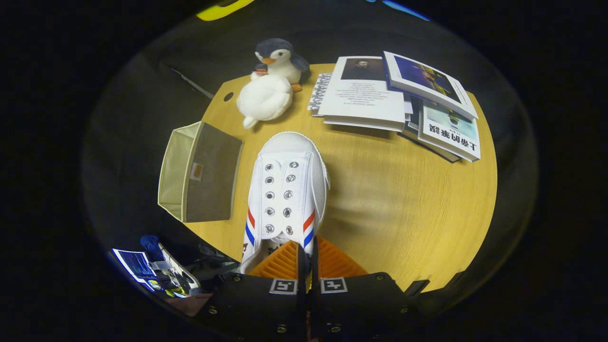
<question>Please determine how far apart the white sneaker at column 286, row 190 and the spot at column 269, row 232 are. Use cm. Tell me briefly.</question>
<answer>Straight line: 4.6 centimetres.</answer>
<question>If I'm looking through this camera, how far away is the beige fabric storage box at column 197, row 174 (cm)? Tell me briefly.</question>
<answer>29.4 centimetres from the camera.</answer>
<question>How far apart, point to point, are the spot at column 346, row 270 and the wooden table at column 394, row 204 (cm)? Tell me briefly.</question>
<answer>Somewhere around 26.9 centimetres.</answer>
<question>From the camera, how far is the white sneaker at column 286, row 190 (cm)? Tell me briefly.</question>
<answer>Around 13.6 centimetres.</answer>
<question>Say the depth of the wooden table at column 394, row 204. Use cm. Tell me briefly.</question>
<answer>Depth: 29.8 centimetres.</answer>
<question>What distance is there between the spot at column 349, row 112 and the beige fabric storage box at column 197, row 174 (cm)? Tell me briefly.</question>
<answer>Best guess: 36.0 centimetres.</answer>
